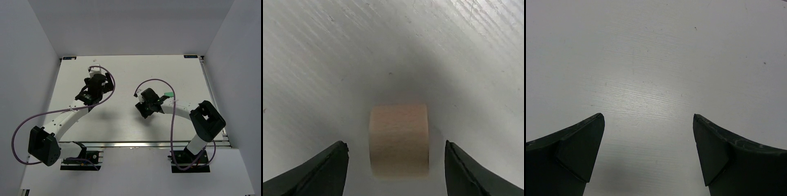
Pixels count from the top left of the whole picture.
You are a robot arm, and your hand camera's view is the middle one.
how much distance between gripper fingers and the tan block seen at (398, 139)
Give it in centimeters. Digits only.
1.7

